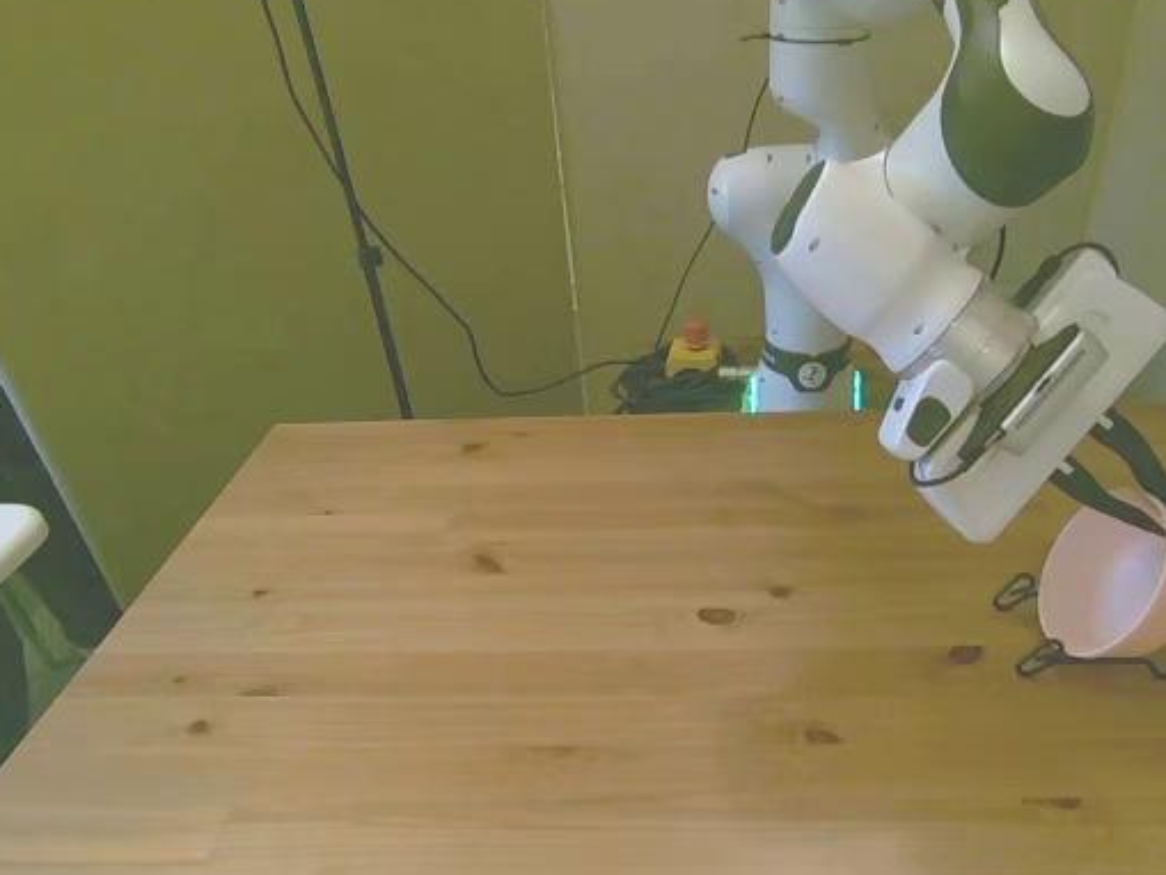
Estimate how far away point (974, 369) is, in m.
0.579
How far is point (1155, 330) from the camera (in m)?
0.595
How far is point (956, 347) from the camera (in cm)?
57.6
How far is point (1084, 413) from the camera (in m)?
0.603
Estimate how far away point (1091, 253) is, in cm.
60.4
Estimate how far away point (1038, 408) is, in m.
0.604
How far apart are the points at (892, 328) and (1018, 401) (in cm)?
10.2
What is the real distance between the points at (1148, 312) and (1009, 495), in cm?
14.8
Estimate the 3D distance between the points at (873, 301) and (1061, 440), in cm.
16.1
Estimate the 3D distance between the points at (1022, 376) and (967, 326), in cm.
5.3
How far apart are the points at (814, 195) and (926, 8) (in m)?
0.245
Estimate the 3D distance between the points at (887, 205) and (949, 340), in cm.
9.6
